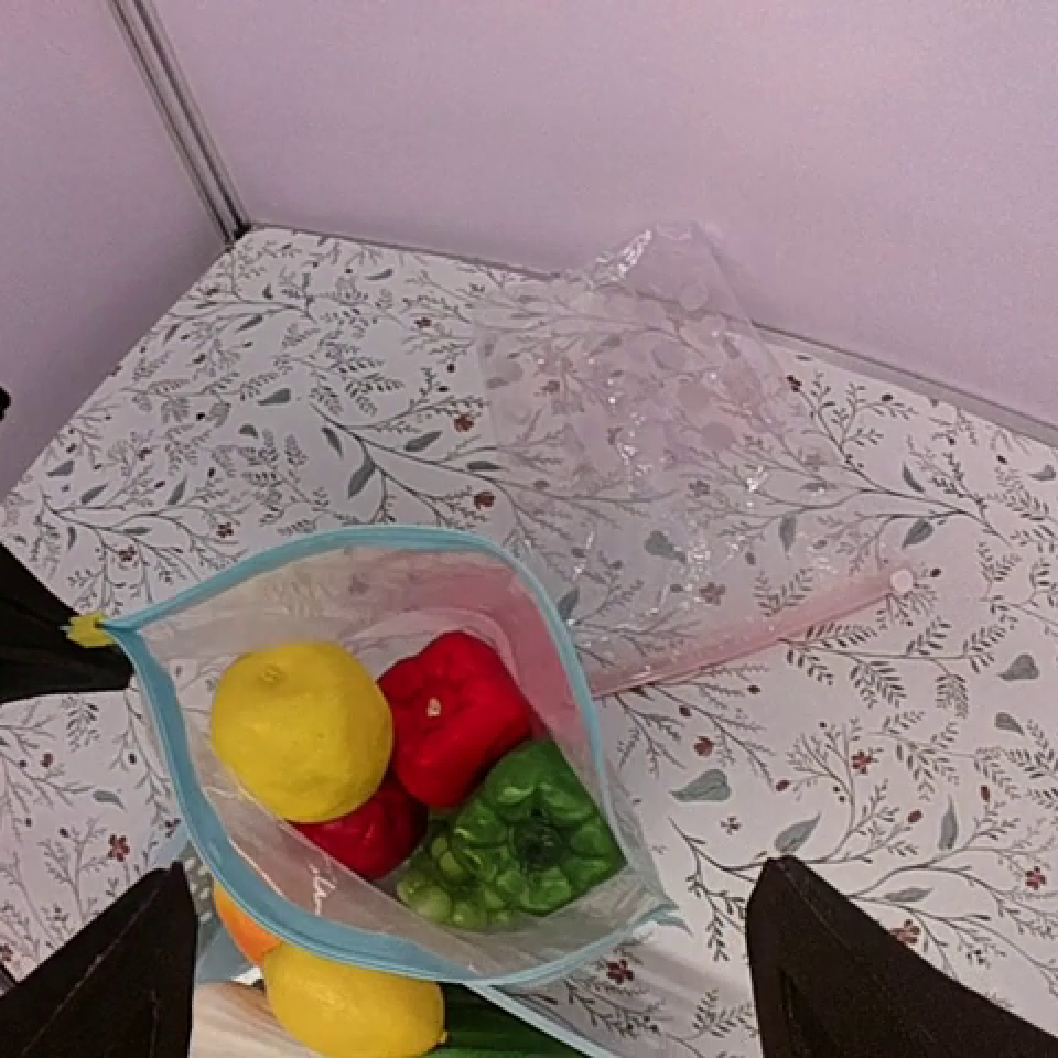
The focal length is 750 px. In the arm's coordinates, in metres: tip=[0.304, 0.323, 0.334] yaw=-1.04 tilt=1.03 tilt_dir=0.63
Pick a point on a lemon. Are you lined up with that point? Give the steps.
Lemon: at (305, 732)
Going straight down, the gripper lands at: (580, 945)
Offset right in the image ~ -0.089 m
Offset up in the image ~ 0.079 m
Image right, in the arm's axes = (cos(yaw), sin(yaw)) = (cos(-1.04), sin(-1.04)) = (0.506, -0.862)
Image up, in the arm's axes = (-sin(yaw), cos(yaw)) = (0.862, 0.506)
Move = offset right * image right + offset up * image up = -0.089 * (0.506, -0.862) + 0.079 * (0.862, 0.506) = (0.023, 0.117) m
Goal = tip + move = (0.304, 0.323) + (0.023, 0.117) = (0.327, 0.440) m
Length of the move = sqrt(0.023**2 + 0.117**2) = 0.119 m
Lined up (within 0.02 m)? 0.119 >= 0.02, so no
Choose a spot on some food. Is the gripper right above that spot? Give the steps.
Food: at (530, 847)
Going straight down, the gripper lands at: (580, 945)
Offset right in the image ~ -0.012 m
Offset up in the image ~ 0.039 m
Image right, in the arm's axes = (cos(yaw), sin(yaw)) = (cos(-1.04), sin(-1.04)) = (0.506, -0.862)
Image up, in the arm's axes = (-sin(yaw), cos(yaw)) = (0.862, 0.506)
Move = offset right * image right + offset up * image up = -0.012 * (0.506, -0.862) + 0.039 * (0.862, 0.506) = (0.028, 0.030) m
Goal = tip + move = (0.304, 0.323) + (0.028, 0.030) = (0.332, 0.353) m
Length of the move = sqrt(0.028**2 + 0.030**2) = 0.041 m
Lined up (within 0.02 m)? 0.041 >= 0.02, so no
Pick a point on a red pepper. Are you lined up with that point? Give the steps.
Red pepper: at (461, 710)
Going straight down, the gripper lands at: (580, 945)
Offset right in the image ~ -0.039 m
Offset up in the image ~ 0.102 m
Image right, in the arm's axes = (cos(yaw), sin(yaw)) = (cos(-1.04), sin(-1.04)) = (0.506, -0.862)
Image up, in the arm's axes = (-sin(yaw), cos(yaw)) = (0.862, 0.506)
Move = offset right * image right + offset up * image up = -0.039 * (0.506, -0.862) + 0.102 * (0.862, 0.506) = (0.068, 0.085) m
Goal = tip + move = (0.304, 0.323) + (0.068, 0.085) = (0.372, 0.408) m
Length of the move = sqrt(0.068**2 + 0.085**2) = 0.109 m
Lined up (within 0.02 m)? 0.109 >= 0.02, so no
